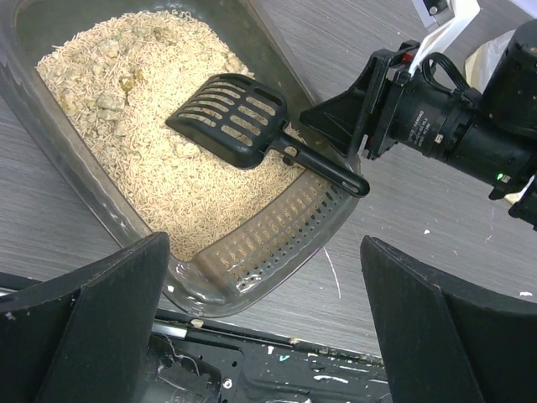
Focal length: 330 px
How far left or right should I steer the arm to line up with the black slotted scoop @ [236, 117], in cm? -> left: 3.2
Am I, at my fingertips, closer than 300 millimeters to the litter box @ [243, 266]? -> Yes.
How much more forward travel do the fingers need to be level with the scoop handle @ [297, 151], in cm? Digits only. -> 18.8
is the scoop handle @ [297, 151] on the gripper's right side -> Yes.
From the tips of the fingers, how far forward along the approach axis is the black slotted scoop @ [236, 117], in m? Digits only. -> 0.199
